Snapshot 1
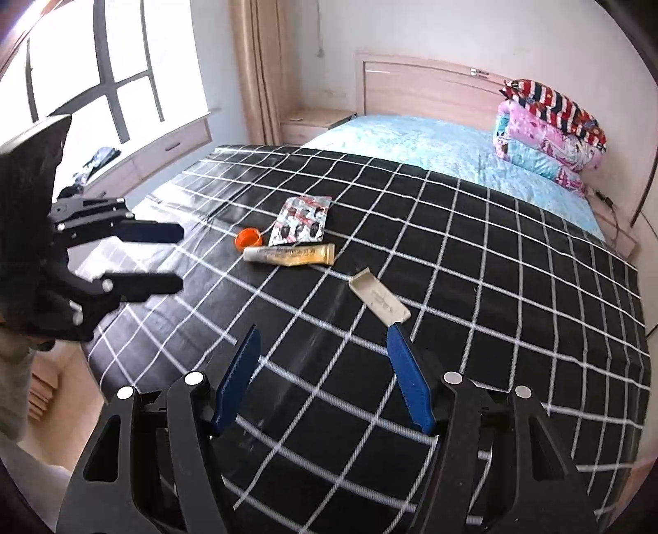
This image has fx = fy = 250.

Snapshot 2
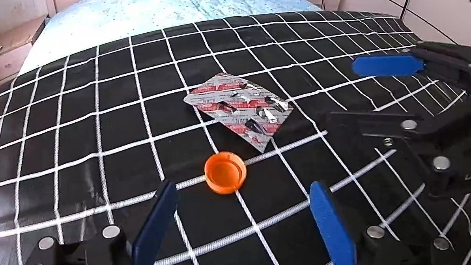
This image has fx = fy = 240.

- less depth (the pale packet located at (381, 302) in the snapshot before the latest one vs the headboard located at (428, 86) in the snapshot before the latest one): the pale packet
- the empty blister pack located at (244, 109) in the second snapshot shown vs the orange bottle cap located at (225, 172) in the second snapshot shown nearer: the orange bottle cap
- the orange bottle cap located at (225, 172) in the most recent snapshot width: 3.0 centimeters
